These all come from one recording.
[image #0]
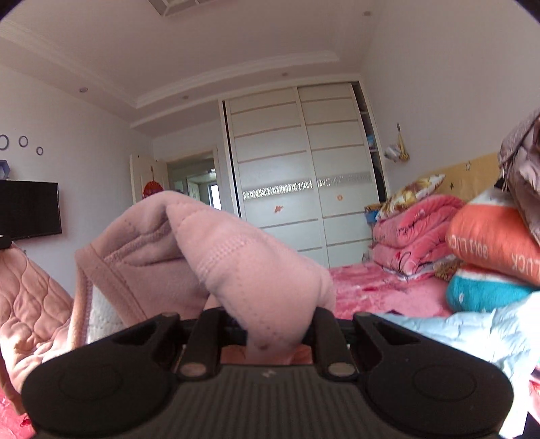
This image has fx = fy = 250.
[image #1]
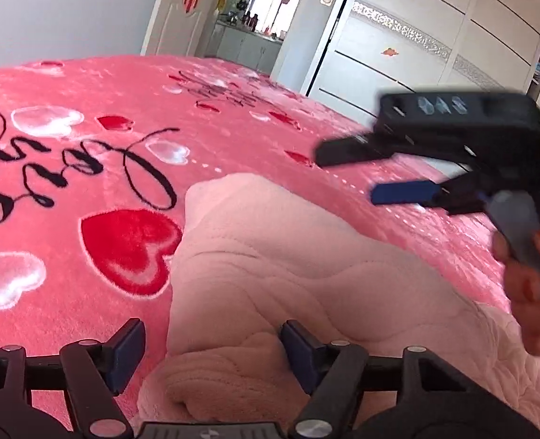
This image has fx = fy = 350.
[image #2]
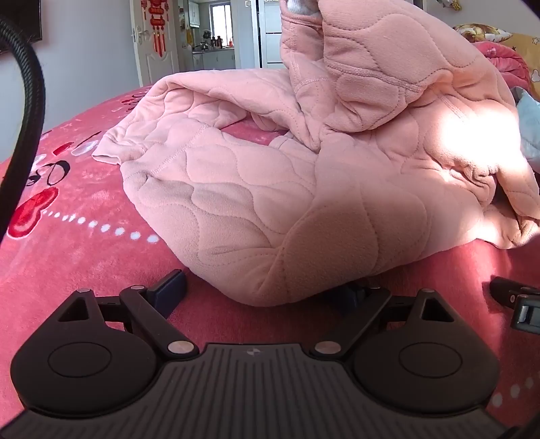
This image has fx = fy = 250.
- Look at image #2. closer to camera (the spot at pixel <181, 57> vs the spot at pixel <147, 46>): The spot at pixel <147, 46>.
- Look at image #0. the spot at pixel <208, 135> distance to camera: 2.99 meters.
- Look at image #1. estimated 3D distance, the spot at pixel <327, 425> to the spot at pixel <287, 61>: 2.63 meters.
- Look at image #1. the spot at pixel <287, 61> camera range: 2.40 meters.
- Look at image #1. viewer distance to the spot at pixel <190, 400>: 0.11 meters.
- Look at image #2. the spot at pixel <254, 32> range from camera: 1.82 meters.
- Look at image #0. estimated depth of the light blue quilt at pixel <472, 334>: 0.31 meters.
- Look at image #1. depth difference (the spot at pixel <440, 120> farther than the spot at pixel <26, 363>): 0.08 meters.
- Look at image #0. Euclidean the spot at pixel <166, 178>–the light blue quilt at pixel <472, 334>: 3.44 meters.
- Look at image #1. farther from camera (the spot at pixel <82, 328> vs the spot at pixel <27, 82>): The spot at pixel <27, 82>.
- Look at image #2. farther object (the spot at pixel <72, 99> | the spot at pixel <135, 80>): The spot at pixel <135, 80>.
